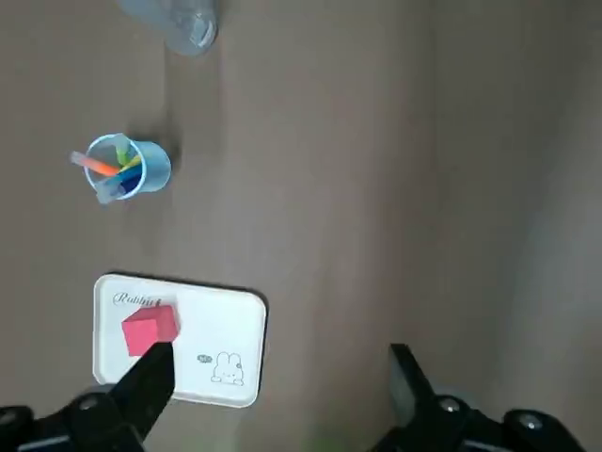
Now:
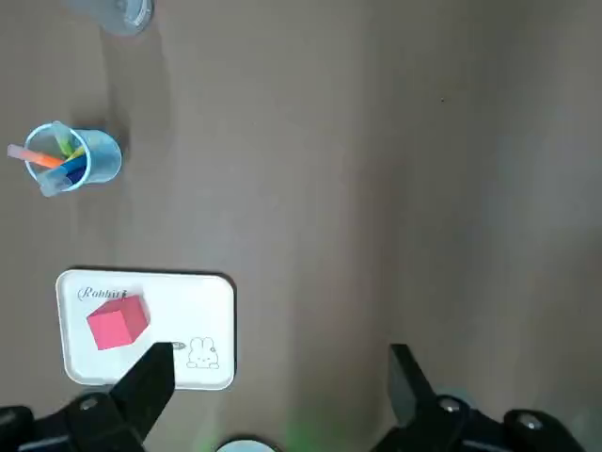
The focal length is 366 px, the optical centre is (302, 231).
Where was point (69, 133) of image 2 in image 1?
[128, 144]
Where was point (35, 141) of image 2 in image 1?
[96, 150]
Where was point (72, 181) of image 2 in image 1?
[126, 189]
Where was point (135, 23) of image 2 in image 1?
[200, 44]
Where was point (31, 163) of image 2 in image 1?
[90, 170]
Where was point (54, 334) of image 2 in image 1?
[86, 336]
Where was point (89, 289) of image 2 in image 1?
[125, 295]
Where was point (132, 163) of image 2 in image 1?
[180, 175]
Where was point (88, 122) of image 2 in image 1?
[144, 135]
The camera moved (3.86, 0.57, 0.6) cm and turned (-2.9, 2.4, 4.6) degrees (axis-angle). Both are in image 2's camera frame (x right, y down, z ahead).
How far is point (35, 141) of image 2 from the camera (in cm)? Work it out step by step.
Match in image 1: (96, 150)
Lens distortion: small
Without the rotation = (96, 150) rotated by (2.9, -2.4, -4.6) degrees = (66, 146)
Parallax in x = 66 - 35 = 31 px
Pixels from centre = 66 - 302 = -236 px
Depth = (focal length * move right - pixels from centre * move ahead) / parallax = (366 * 3.86 - (-236) * 0.6) / 31 = (1412.76 - (-141.6)) / 31 = 1554.36 / 31 = 50.1 cm
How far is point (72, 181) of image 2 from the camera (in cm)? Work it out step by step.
Match in image 1: (126, 189)
Lens distortion: small
Without the rotation = (126, 189) rotated by (2.9, -2.4, -4.6) degrees = (102, 184)
Parallax in x = 102 - 72 = 30 px
Pixels from centre = 102 - 302 = -200 px
Depth = (focal length * move right - pixels from centre * move ahead) / parallax = (366 * 3.86 - (-200) * 0.6) / 30 = (1412.76 - (-120)) / 30 = 1532.76 / 30 = 51.1 cm
